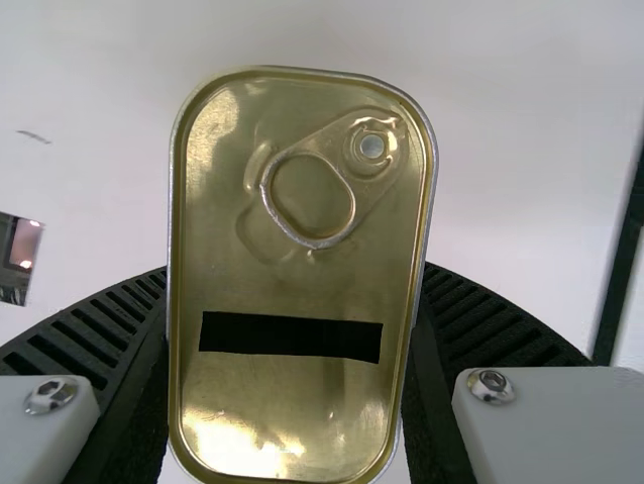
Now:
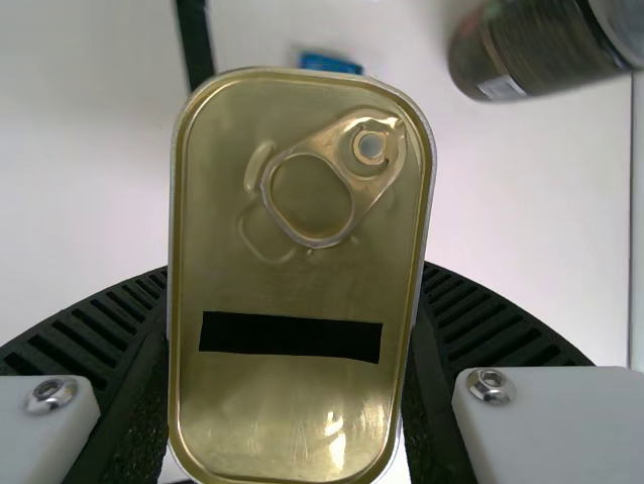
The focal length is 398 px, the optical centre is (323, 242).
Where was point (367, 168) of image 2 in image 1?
moved
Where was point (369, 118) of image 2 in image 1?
moved
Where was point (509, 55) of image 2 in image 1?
out of view
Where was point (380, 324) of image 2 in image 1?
moved
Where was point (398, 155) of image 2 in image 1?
moved
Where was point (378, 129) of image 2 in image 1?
moved
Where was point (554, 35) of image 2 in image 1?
out of view
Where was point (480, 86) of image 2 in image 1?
out of view
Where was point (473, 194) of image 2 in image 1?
out of view
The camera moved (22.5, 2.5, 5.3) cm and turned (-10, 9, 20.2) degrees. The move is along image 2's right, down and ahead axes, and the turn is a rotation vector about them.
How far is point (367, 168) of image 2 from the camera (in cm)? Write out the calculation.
In image 1: it moved, so can't triangulate
Depth ≈ 8.2 cm
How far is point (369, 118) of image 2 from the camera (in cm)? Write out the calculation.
In image 1: it moved, so can't triangulate
Depth ≈ 8.1 cm
